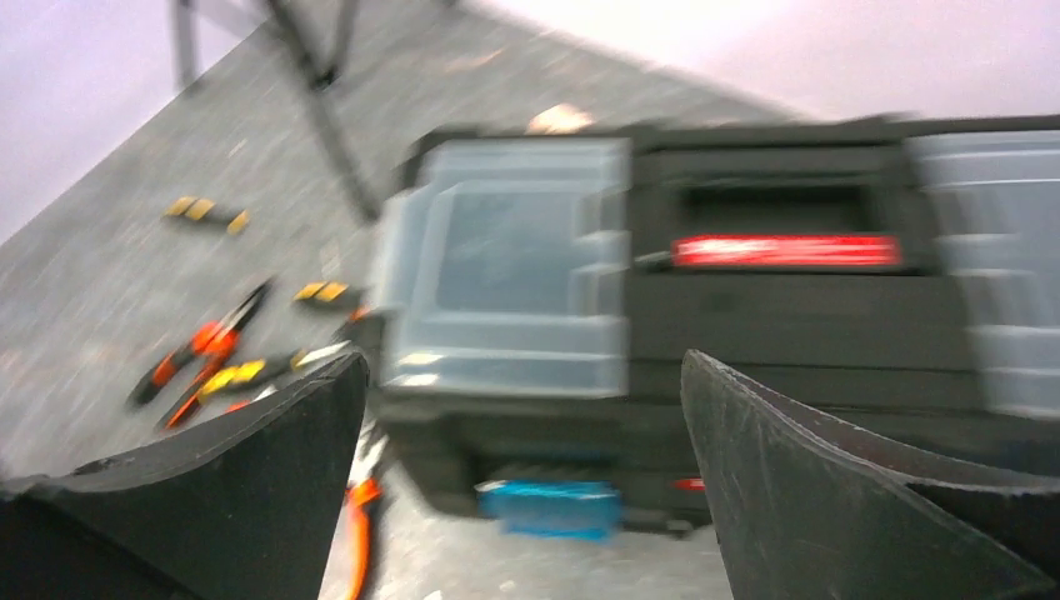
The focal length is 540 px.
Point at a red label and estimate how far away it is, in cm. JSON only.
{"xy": [704, 250], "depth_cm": 25.3}
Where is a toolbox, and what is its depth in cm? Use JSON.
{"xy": [531, 324], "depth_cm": 24.6}
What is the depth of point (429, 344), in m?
0.25
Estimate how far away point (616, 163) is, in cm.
28.2
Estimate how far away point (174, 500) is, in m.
0.07
